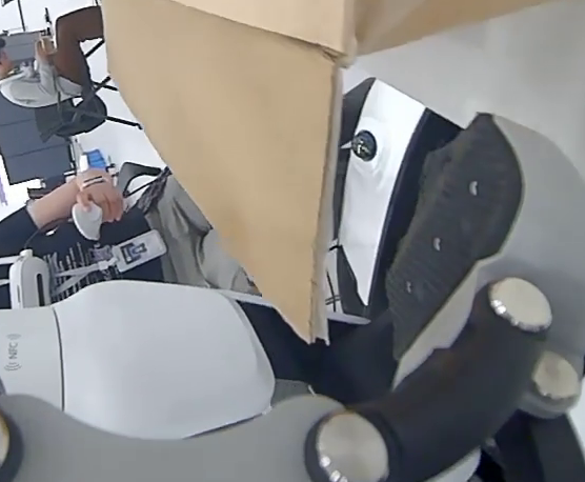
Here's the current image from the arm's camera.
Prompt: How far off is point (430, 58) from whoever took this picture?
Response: The depth is 0.331 m.

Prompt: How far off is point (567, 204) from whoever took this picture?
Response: The depth is 0.086 m.

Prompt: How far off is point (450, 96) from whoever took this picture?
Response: The depth is 0.331 m.

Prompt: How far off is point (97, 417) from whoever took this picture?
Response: The depth is 0.421 m.

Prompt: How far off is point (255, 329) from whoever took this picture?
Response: The depth is 0.622 m.

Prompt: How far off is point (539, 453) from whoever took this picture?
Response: The depth is 0.085 m.

